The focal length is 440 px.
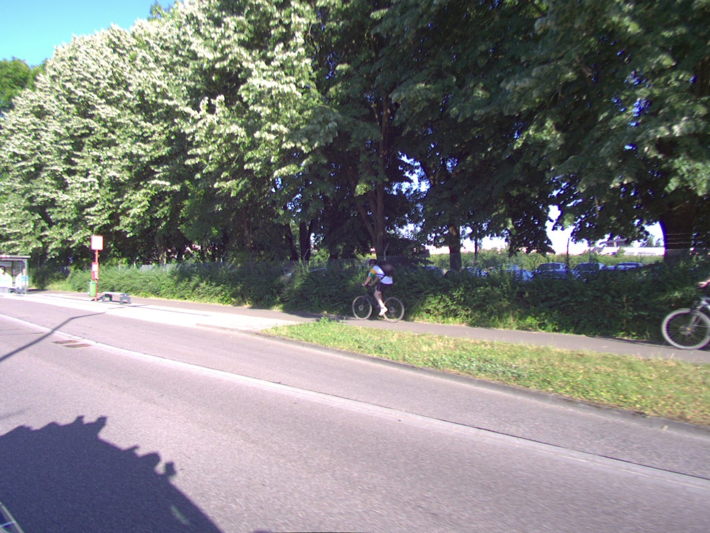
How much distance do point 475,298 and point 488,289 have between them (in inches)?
25.3

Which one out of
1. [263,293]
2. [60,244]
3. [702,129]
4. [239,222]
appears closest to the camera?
[702,129]

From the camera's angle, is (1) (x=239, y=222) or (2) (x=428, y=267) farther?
(1) (x=239, y=222)

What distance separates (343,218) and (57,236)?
1974 cm

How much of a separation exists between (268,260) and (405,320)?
8534 millimetres

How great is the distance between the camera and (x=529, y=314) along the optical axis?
11376 mm

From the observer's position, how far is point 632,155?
739cm

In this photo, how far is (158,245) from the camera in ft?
93.9

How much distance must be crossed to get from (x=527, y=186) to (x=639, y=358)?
6.44 metres

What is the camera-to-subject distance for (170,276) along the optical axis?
72.4 ft

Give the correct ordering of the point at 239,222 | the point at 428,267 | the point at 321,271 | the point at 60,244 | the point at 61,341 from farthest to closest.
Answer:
the point at 60,244 > the point at 239,222 > the point at 321,271 > the point at 428,267 > the point at 61,341

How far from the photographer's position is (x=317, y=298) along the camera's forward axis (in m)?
15.5

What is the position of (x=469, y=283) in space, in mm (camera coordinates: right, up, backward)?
(3113, -454, -12392)

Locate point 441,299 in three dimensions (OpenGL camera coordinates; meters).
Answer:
(2.44, -0.92, -12.81)

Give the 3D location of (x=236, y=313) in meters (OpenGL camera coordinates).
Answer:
(-4.02, -1.55, -14.69)

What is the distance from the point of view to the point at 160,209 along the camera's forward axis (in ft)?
90.0

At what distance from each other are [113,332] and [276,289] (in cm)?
712

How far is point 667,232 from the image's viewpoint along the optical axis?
42.2ft

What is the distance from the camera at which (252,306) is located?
17435 millimetres

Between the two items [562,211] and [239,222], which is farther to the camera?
[239,222]

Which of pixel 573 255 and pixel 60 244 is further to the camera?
pixel 60 244

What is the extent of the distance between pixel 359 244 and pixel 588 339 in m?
9.93

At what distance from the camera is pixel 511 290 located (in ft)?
39.0
